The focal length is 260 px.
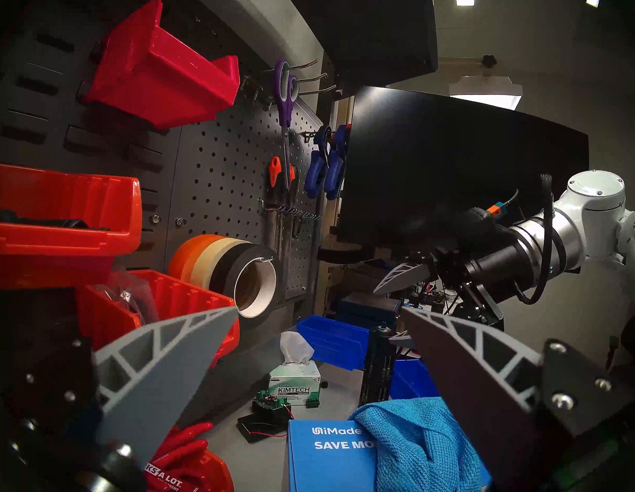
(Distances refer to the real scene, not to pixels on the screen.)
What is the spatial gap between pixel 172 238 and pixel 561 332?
2.85m

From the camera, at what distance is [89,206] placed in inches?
6.40

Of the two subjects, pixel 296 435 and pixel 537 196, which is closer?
pixel 296 435

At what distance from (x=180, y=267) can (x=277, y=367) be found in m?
0.39

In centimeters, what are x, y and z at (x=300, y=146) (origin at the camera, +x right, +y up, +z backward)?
(-4.3, 24.9, -63.1)

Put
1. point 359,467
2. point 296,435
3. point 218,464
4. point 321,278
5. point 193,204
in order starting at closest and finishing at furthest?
1. point 359,467
2. point 296,435
3. point 218,464
4. point 193,204
5. point 321,278

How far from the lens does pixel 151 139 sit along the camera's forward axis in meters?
0.30

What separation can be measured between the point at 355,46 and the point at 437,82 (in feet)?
4.20

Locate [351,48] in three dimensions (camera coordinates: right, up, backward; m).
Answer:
(0.095, 0.539, -0.634)

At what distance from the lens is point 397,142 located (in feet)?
1.77

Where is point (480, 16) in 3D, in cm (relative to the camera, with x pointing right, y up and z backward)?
(98.8, 138.7, -118.9)

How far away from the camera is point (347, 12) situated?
20.13 inches

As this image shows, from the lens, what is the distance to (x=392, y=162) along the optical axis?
21.37 inches

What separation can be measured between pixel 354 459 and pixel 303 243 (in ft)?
1.84

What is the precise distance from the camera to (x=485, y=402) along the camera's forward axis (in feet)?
0.20

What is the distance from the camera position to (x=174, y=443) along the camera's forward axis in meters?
0.23

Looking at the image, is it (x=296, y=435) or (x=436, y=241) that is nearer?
(x=296, y=435)

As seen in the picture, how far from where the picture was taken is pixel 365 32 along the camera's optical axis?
566 mm

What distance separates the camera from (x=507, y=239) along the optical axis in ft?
0.84

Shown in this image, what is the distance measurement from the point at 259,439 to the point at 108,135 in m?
0.54

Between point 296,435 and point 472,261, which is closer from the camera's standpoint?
point 296,435

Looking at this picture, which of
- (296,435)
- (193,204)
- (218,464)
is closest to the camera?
(296,435)

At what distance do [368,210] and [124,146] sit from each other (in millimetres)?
447
